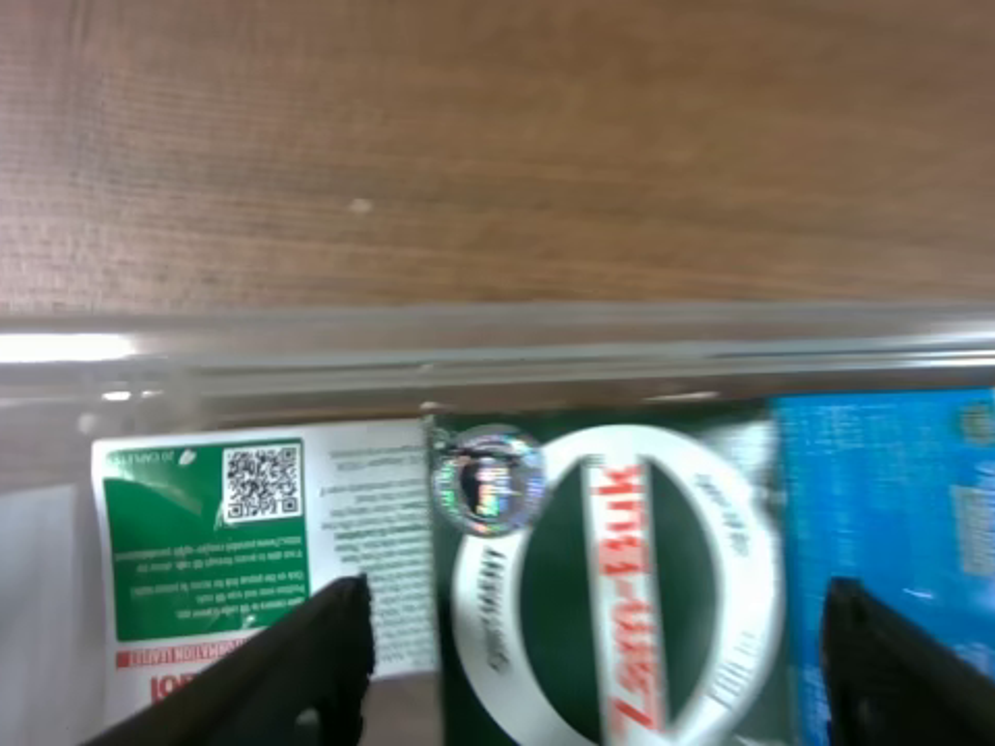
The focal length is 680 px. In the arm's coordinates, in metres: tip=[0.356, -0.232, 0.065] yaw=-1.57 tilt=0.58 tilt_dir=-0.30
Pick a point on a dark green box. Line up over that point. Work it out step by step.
Dark green box: at (600, 601)
Where the gripper would land: (575, 587)
Gap right in the image: about 0.004 m
Gap up in the image: about -0.003 m
Image right, in the arm's axes = (cos(yaw), sin(yaw)) = (cos(-1.57), sin(-1.57)) = (0.001, -1.000)
Image up, in the arm's axes = (-sin(yaw), cos(yaw)) = (1.000, 0.001)
Move = gap right * image right + gap up * image up = 0.004 * (0.001, -1.000) + (-0.003) * (1.000, 0.001) = (-0.003, -0.004) m
Goal = tip + move = (0.356, -0.232) + (-0.003, -0.004) = (0.353, -0.236) m
Length of the move = sqrt((-0.003)^2 + (-0.004)^2) = 0.005 m
Lined up before the move (within 0.02 m)? 0.005 < 0.02, so yes
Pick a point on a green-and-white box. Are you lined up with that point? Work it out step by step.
Green-and-white box: at (226, 541)
Where the gripper would land: (575, 587)
Gap right in the image: about -0.060 m
Gap up in the image: about 0.005 m
Image right, in the arm's axes = (cos(yaw), sin(yaw)) = (cos(-1.57), sin(-1.57)) = (0.001, -1.000)
Image up, in the arm's axes = (-sin(yaw), cos(yaw)) = (1.000, 0.001)
Move = gap right * image right + gap up * image up = -0.060 * (0.001, -1.000) + 0.005 * (1.000, 0.001) = (0.005, 0.060) m
Goal = tip + move = (0.356, -0.232) + (0.005, 0.060) = (0.361, -0.172) m
Length of the move = sqrt(0.005^2 + 0.060^2) = 0.060 m
Lined up (within 0.02 m)? 0.060 >= 0.02, so no
